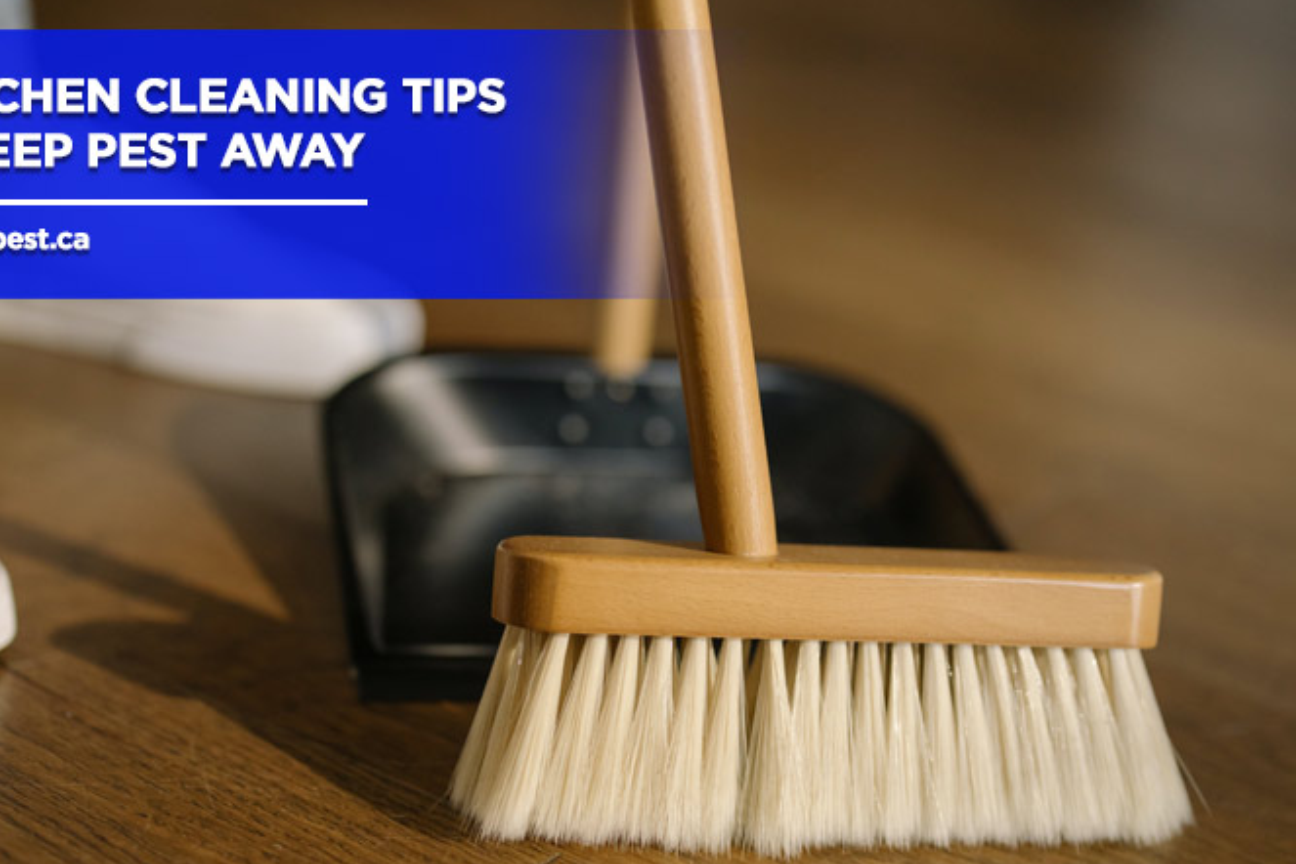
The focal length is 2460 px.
physical length of the white bristle near x=814, y=745	25.7 centimeters
